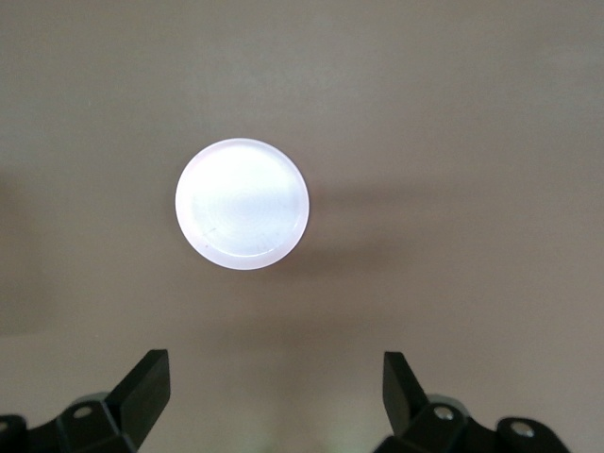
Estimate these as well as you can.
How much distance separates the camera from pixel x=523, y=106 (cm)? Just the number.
49.8
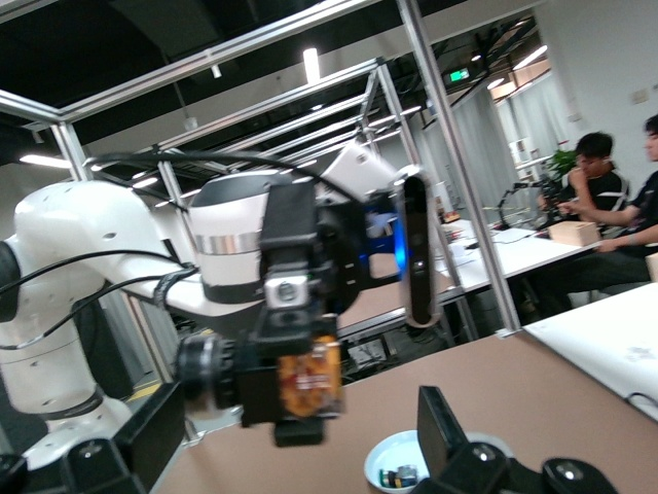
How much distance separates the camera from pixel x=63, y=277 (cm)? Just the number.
58.4
